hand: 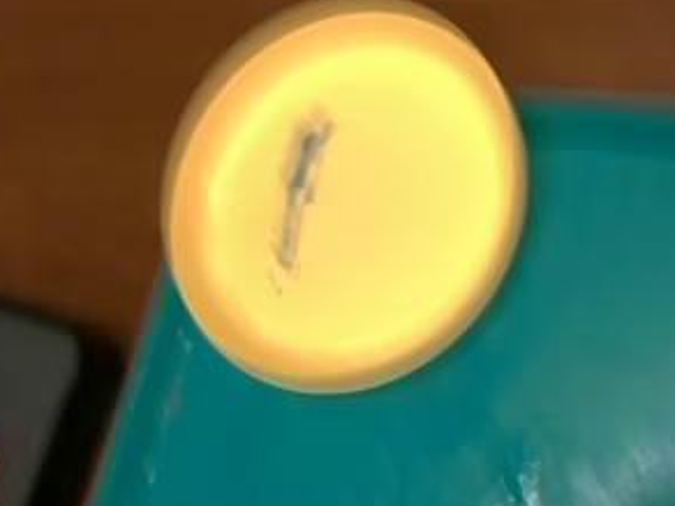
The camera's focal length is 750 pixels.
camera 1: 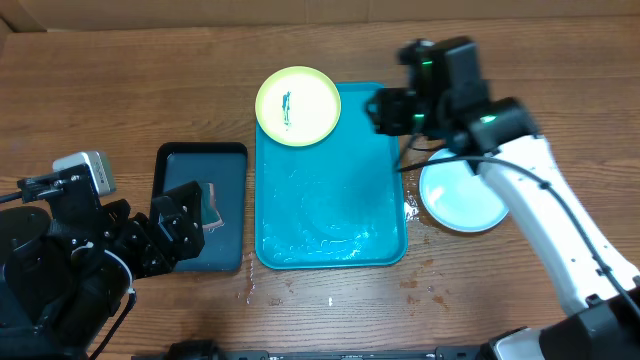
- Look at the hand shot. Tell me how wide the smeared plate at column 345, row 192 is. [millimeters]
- about 187 mm
